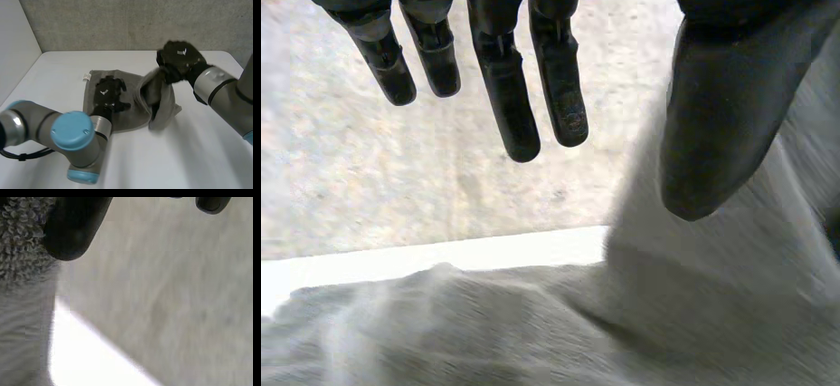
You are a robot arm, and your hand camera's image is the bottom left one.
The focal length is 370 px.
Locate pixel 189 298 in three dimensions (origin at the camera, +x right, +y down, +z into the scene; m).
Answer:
(0.110, 0.012, 0.679)

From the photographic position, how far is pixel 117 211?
736mm

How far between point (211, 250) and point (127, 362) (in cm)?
25.3

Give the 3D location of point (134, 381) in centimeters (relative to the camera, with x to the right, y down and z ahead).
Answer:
(1.3, 15.8, 65.8)

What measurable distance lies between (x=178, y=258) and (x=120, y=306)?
146mm

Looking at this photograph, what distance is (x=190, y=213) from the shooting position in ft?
2.22

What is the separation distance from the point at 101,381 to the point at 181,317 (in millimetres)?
193

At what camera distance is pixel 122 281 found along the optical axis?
73.3 centimetres

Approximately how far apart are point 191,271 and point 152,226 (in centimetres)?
11.4

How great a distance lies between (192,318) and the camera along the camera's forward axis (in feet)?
2.23

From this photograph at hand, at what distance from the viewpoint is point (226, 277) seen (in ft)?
2.15

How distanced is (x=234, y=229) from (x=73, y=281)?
32.8cm

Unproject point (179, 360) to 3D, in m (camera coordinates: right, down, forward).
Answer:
(0.094, 0.125, 0.687)

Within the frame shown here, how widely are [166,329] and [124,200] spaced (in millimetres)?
263

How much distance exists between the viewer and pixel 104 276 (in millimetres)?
748

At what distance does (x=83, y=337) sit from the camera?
2.295 ft

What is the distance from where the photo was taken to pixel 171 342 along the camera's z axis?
69.3 centimetres

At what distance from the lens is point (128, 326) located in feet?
2.39
